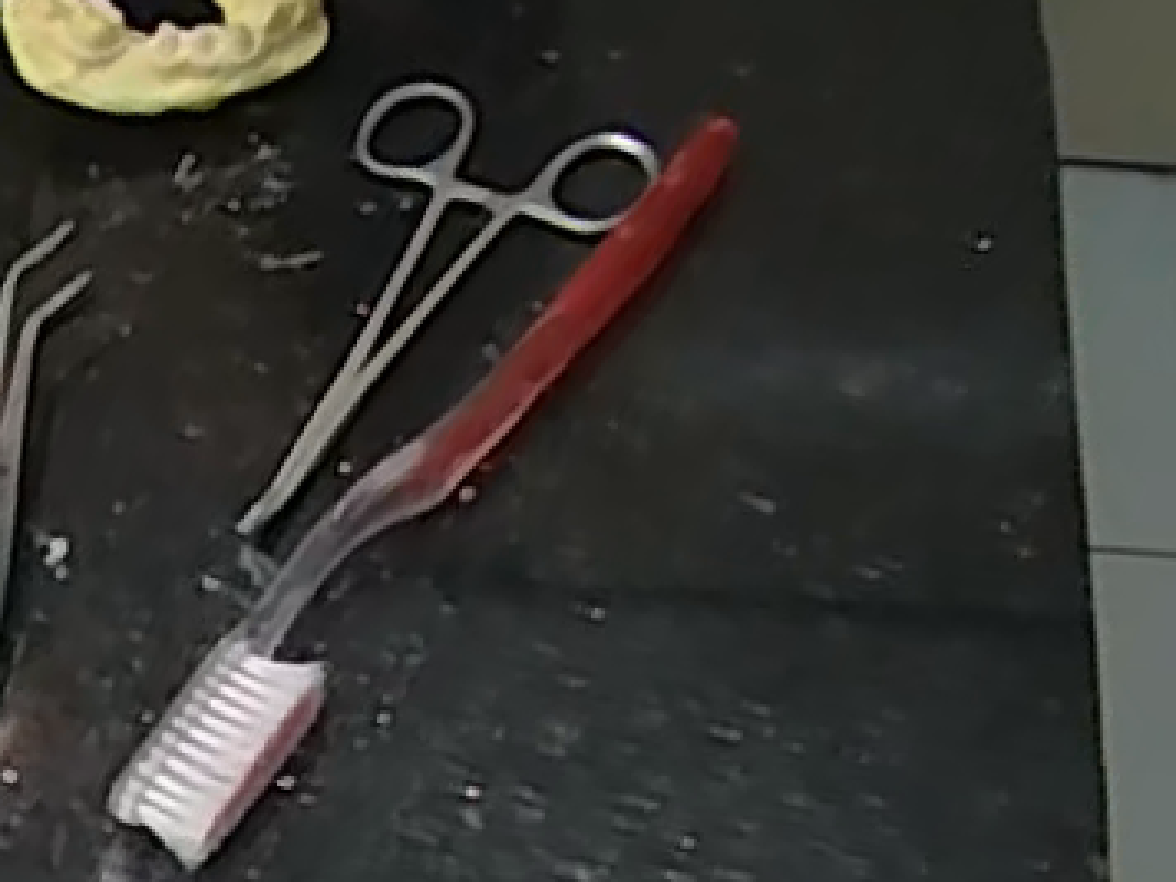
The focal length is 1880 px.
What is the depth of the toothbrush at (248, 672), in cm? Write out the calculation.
Edge pixels: (720, 115), (162, 848)
Physical span across the line of sight: about 16.8 cm
Span in pixels = sqrt((720 - 162)^2 + (848 - 115)^2) = 921 px
Depth = focal length * physical span / span in pixels = 1880 * 16.8 / 921 = 34.3 cm
